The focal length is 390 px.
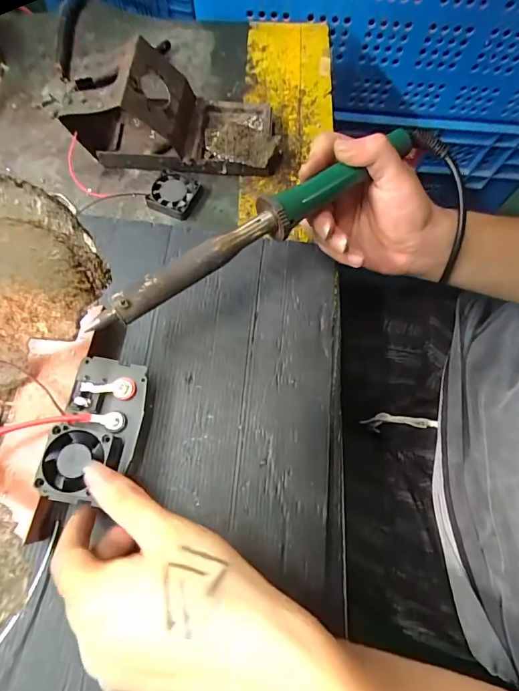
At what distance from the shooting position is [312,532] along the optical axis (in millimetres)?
272

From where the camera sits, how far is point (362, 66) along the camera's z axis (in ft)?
1.70

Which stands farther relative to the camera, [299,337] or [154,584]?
[299,337]

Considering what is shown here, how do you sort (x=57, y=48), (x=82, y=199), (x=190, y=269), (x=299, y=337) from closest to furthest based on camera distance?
1. (x=190, y=269)
2. (x=299, y=337)
3. (x=82, y=199)
4. (x=57, y=48)

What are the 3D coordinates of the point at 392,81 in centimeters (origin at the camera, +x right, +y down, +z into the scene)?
(18.1, -36.1, 53.5)

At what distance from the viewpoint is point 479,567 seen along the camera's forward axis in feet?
1.08

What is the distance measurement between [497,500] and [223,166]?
0.38 meters

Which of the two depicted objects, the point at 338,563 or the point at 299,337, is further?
the point at 299,337

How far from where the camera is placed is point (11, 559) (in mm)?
216

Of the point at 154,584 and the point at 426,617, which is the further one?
the point at 426,617

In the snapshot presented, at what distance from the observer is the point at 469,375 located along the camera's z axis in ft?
1.31

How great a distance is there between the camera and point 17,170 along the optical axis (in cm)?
37.6

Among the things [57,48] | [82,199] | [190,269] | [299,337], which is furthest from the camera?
[57,48]

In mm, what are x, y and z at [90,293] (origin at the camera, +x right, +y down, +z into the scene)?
(-116, -36, 270)

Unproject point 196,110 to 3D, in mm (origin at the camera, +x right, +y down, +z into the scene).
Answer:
(-58, -214, 357)

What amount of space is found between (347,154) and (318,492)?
0.24 metres

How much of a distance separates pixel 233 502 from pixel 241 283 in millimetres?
173

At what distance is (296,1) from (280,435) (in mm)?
507

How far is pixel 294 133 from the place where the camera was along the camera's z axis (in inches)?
15.35

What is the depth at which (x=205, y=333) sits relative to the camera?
0.32 metres

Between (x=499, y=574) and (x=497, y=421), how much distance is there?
121 millimetres

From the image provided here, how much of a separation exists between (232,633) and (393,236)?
0.28m

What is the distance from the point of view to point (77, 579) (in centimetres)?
19.5
